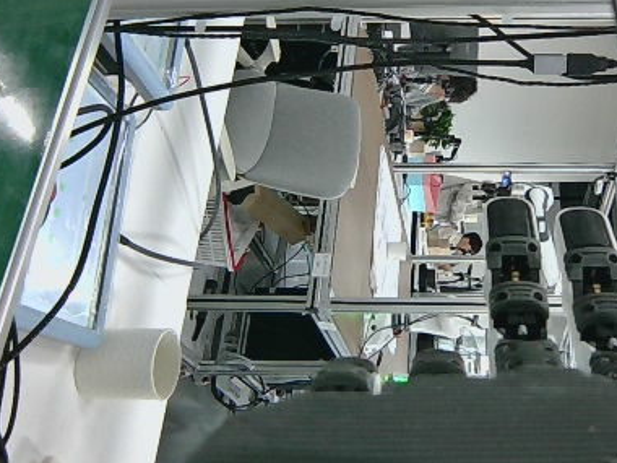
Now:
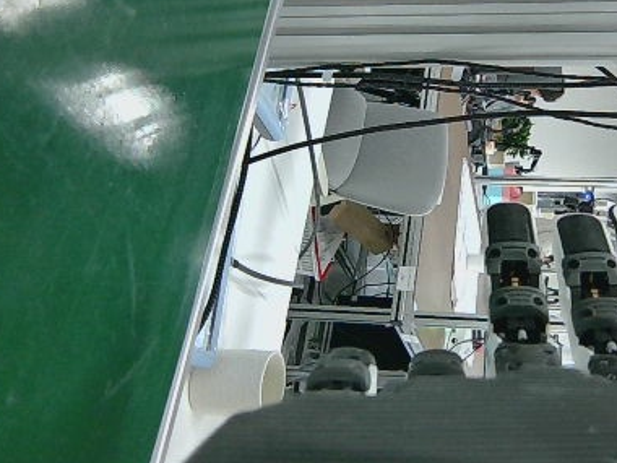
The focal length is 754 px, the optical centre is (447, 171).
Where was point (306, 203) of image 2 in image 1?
[207, 182]
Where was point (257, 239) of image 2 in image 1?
[150, 216]
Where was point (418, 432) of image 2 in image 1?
moved
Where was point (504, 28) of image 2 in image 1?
out of view
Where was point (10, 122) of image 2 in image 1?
out of view
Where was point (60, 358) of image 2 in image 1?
out of view
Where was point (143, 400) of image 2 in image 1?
out of view
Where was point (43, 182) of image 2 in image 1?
out of view
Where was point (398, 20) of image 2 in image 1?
out of view
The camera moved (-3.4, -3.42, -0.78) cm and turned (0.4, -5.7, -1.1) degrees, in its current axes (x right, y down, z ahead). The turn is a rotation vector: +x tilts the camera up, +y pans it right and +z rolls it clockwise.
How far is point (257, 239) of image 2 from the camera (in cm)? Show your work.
Match in image 1: (150, 216)
Lens distortion: small
Without the rotation = (150, 216) rotated by (-0.4, 5.7, 1.1) degrees = (233, 215)
Disparity in x = 233 - 257 = -24 px
Pixels from centre = 233 - 447 = -214 px
Depth = (focal length * move right - pixels from centre * move ahead) / disparity = (754 * (-3.4) - (-214) * (-0.78)) / (-24) = (-2563.6 - 166.92) / (-24) = -2730.52 / (-24) = 113.8 cm
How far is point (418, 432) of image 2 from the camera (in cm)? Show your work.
Match in image 1: it moved, so can't triangulate
Estimated depth ≈ 13.8 cm
